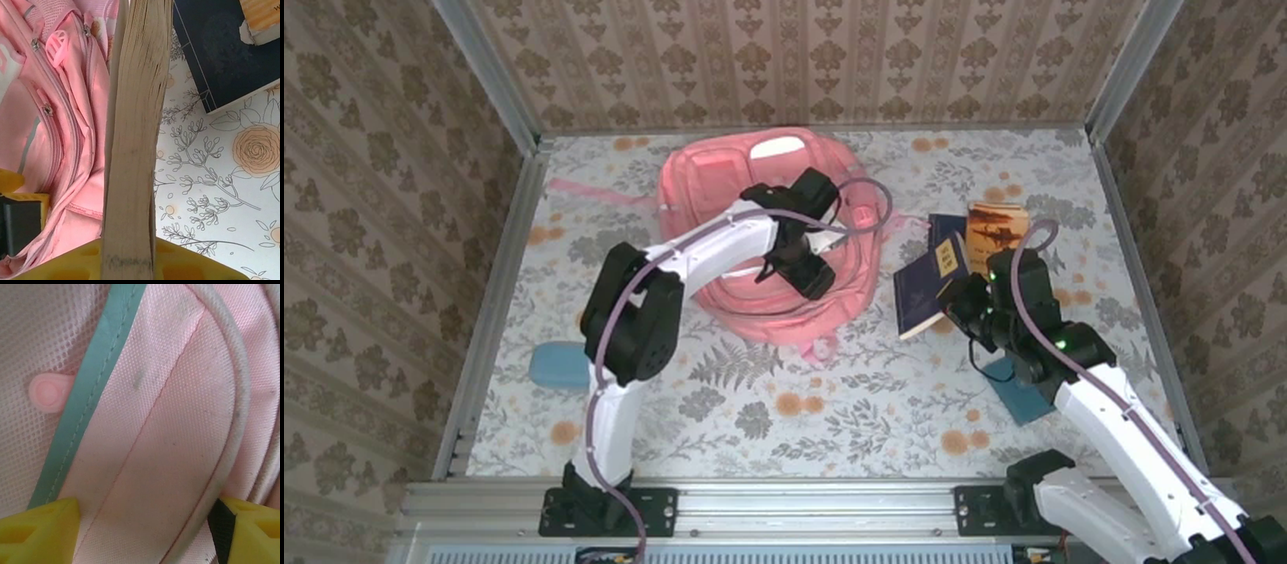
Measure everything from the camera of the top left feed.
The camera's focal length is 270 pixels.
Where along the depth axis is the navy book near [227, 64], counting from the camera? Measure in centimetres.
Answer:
About 22.7 centimetres
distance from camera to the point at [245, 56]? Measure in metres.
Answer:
About 0.219 metres
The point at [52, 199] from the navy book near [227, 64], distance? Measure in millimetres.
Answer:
About 217 millimetres
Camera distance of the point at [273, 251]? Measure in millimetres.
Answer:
About 206 millimetres
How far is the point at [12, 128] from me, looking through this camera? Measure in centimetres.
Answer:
About 33.6 centimetres
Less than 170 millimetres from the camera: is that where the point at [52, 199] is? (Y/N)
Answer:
N
